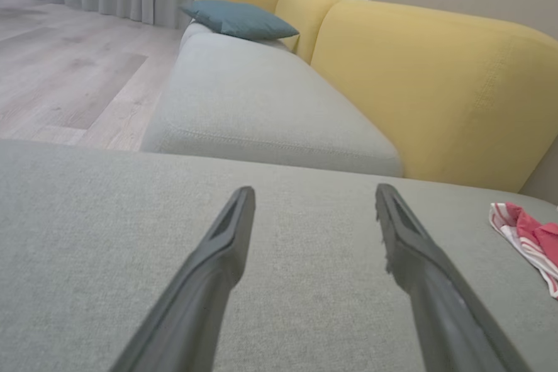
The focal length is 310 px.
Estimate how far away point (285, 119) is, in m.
0.65
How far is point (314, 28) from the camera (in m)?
1.62
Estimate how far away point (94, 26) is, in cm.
243.1
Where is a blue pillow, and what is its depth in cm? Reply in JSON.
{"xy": [239, 20], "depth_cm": 150.7}
